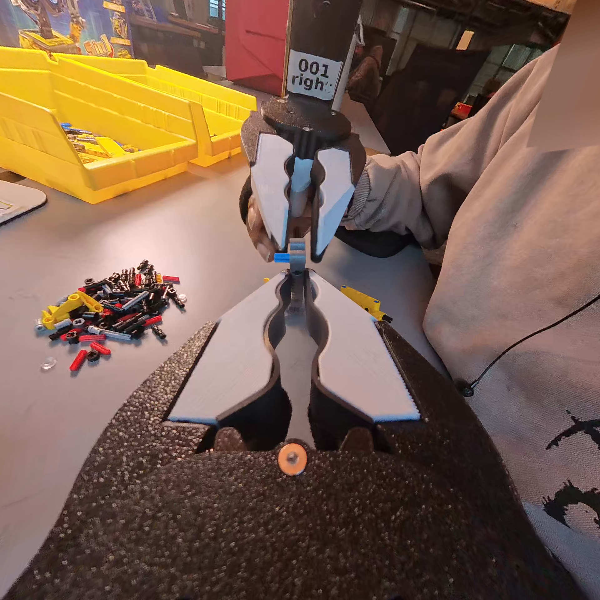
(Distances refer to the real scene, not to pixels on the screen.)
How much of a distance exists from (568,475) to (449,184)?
1.078 ft

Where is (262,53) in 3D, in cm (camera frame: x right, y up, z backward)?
(-12.2, 80.4, -82.2)

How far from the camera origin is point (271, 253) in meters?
0.193

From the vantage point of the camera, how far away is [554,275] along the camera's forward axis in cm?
18.3

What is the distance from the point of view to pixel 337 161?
0.179 m

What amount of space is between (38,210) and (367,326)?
403 millimetres

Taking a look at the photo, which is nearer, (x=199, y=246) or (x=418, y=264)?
(x=199, y=246)

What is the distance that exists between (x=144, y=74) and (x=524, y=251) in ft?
2.655

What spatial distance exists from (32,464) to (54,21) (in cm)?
67.7

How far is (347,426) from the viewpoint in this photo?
6.9 centimetres

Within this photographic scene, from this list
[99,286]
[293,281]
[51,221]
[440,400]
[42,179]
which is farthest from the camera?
[42,179]

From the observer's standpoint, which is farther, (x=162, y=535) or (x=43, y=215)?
(x=43, y=215)

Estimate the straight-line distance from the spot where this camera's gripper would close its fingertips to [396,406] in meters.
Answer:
0.099

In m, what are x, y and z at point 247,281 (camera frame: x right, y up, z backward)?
(-0.060, 0.022, -0.288)

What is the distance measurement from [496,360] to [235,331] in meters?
0.214

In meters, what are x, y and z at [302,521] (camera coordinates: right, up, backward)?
(0.001, -0.039, -0.044)

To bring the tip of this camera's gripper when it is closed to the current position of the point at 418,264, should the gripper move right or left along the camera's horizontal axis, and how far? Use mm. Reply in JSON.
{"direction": "right", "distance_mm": 188}

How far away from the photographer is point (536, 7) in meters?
4.265

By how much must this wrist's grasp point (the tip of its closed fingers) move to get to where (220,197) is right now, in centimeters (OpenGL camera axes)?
(-13.1, 15.3, -26.1)

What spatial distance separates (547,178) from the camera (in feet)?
0.663

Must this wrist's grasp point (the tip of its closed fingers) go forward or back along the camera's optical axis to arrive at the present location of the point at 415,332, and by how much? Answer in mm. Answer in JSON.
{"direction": "forward", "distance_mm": 136}

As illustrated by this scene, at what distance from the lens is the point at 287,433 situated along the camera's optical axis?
0.601 feet

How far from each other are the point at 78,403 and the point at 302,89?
285mm

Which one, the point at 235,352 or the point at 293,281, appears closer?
the point at 235,352

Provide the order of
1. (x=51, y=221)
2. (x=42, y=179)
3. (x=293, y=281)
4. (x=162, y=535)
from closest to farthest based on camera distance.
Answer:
1. (x=162, y=535)
2. (x=293, y=281)
3. (x=51, y=221)
4. (x=42, y=179)

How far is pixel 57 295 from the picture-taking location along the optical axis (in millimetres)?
222

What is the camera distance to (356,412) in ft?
0.215
